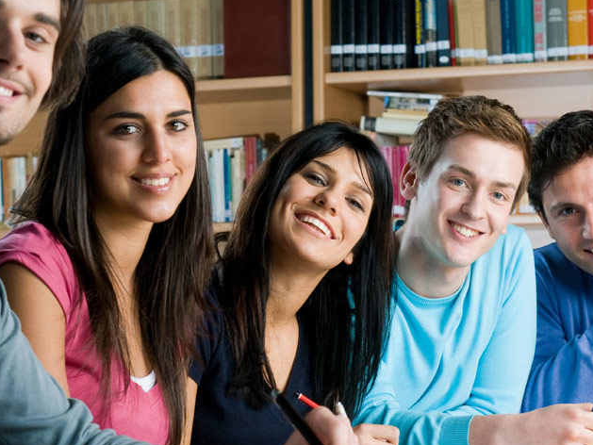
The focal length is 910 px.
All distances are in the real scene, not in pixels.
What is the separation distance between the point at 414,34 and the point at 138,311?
1944 mm

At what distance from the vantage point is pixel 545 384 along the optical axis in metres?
1.88

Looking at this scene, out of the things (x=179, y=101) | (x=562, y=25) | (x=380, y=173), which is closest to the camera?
(x=179, y=101)

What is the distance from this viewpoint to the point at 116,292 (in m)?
1.40

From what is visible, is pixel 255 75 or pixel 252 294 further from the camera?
pixel 255 75

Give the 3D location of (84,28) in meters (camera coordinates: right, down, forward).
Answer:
(-0.24, -0.22, 1.06)

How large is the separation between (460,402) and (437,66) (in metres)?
1.59

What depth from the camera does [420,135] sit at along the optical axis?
6.34 ft

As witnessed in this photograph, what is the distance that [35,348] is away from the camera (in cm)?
121

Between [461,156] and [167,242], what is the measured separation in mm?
624

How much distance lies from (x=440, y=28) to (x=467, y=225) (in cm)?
149

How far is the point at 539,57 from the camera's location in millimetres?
3007

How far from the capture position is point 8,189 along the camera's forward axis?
346 centimetres

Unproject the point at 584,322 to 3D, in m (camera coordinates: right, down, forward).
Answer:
(0.64, 0.22, 2.01)

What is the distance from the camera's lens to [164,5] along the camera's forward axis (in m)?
3.33

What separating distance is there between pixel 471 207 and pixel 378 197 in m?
0.18

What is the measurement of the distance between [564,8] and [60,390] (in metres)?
2.42

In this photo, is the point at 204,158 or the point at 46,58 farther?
the point at 204,158

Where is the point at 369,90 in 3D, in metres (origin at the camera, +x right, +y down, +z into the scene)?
(0.26, -0.48, 3.28)

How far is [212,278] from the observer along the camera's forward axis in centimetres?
168

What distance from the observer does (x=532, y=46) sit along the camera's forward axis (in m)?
3.01

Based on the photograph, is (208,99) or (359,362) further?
(208,99)

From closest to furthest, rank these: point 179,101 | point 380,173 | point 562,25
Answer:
point 179,101 < point 380,173 < point 562,25
